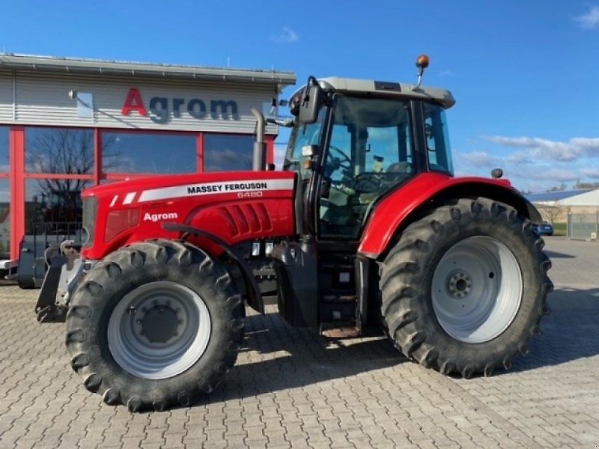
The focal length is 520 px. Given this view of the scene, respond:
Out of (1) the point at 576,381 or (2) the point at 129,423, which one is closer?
(2) the point at 129,423

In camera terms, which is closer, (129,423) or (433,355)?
(129,423)

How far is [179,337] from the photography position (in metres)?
3.88

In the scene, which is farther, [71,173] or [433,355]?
[71,173]

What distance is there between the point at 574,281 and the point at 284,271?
893 cm

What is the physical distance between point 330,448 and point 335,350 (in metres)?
2.03

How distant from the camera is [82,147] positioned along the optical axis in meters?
10.2

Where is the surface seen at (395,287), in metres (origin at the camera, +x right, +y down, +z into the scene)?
(0.78, 0.51, 4.15)

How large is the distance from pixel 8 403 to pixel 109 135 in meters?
7.34

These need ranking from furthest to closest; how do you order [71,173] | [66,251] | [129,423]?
[71,173]
[66,251]
[129,423]

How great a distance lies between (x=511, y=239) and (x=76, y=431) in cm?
366

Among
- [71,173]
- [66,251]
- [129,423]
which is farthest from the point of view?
[71,173]

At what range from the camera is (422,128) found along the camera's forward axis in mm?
4754

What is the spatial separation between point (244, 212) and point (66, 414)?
6.56ft

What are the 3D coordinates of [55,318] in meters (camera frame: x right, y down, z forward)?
(-2.09, 0.80, 4.41)

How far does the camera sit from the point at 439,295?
181 inches

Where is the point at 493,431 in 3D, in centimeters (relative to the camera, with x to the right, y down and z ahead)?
(126, 135, 335)

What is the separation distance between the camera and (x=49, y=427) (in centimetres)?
341

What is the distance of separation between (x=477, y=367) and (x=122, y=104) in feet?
28.1

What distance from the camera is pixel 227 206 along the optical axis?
4324 millimetres

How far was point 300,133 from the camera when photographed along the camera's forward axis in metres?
4.97

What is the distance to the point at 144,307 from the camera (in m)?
3.83

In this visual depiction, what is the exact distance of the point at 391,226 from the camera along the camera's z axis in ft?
14.1
